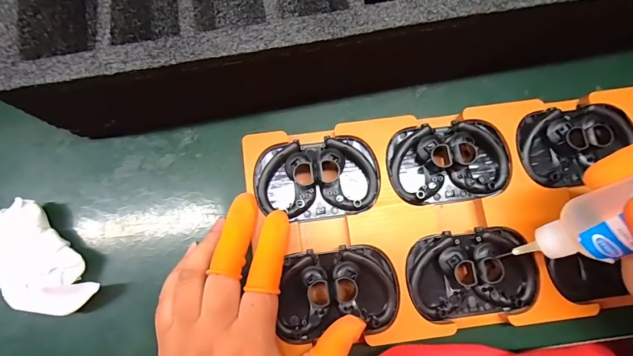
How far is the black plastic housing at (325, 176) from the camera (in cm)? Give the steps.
Opposite edges: (255, 185), (378, 170)
Actual size ≈ 9.0 cm
Size in pixels = √((378 - 255)² + (185 - 170)²) = 124 px
Focal length ≈ 350 px
Depth = focal length · actual size / size in pixels = 350 · 9.0 / 124 = 25.4 cm
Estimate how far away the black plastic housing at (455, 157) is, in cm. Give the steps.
Opposite edges: (387, 169), (507, 154)
Actual size ≈ 8.9 cm
Size in pixels = √((507 - 387)² + (169 - 154)²) = 121 px
Depth = focal length · actual size / size in pixels = 350 · 8.9 / 121 = 25.7 cm
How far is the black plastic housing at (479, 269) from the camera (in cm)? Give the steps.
Opposite edges: (406, 273), (538, 273)
Actual size ≈ 9.1 cm
Size in pixels = 538 - 406 = 132 px
Depth = focal length · actual size / size in pixels = 350 · 9.1 / 132 = 24.1 cm
